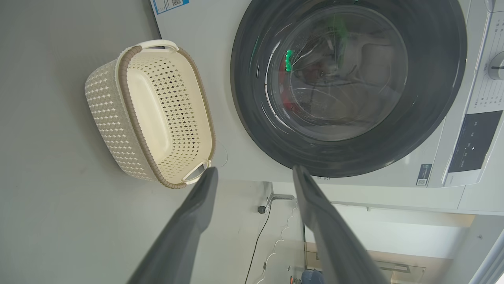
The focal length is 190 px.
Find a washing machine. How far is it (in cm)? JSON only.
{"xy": [352, 84], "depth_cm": 45.1}
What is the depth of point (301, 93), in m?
0.52
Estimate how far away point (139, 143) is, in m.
0.31
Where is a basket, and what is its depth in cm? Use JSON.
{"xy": [144, 89], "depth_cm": 48.2}
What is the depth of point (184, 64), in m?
0.42
